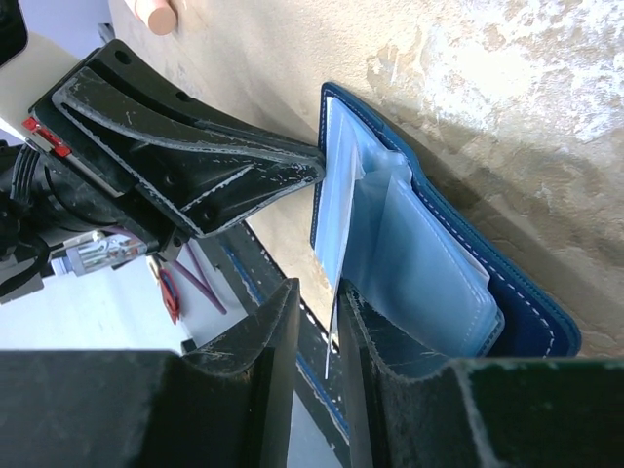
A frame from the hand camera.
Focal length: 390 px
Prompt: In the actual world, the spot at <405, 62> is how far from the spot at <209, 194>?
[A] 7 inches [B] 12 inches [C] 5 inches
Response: [C]

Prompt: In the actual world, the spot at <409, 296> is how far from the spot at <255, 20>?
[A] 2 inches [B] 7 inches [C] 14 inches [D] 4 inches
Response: [B]

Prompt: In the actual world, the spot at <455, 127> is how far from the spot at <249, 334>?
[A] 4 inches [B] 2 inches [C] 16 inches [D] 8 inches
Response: [A]

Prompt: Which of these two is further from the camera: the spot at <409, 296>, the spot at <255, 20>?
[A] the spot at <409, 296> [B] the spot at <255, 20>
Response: [B]

